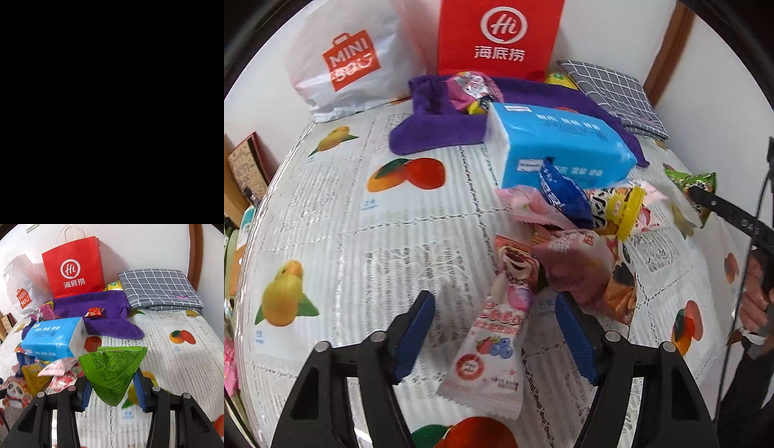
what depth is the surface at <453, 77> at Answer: 19.7 centimetres
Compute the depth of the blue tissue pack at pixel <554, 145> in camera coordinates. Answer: 16.1 centimetres
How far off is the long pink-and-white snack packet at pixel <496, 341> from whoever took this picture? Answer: 9.2 centimetres
